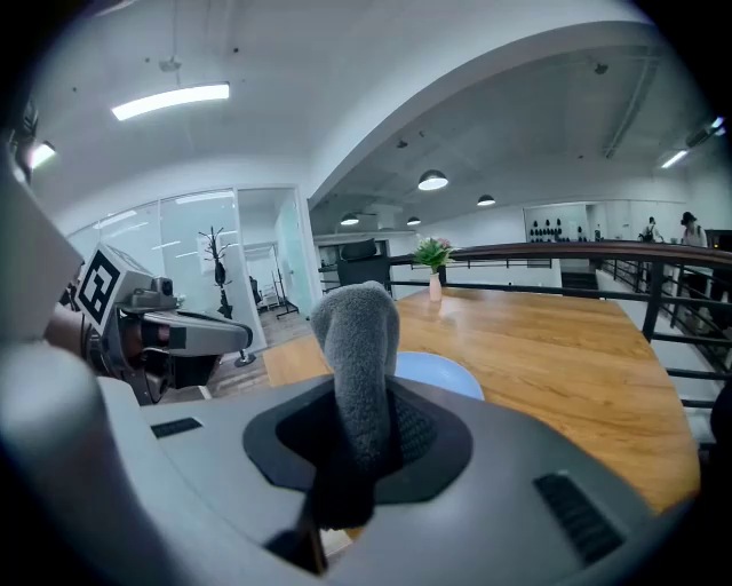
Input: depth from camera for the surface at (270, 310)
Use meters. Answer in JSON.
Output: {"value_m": 4.58}
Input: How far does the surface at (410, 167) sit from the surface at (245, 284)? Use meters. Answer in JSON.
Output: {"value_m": 4.23}
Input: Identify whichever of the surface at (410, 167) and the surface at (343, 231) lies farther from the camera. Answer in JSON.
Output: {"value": "surface at (343, 231)"}
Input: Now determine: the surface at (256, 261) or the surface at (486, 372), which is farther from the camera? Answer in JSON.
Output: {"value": "surface at (256, 261)"}
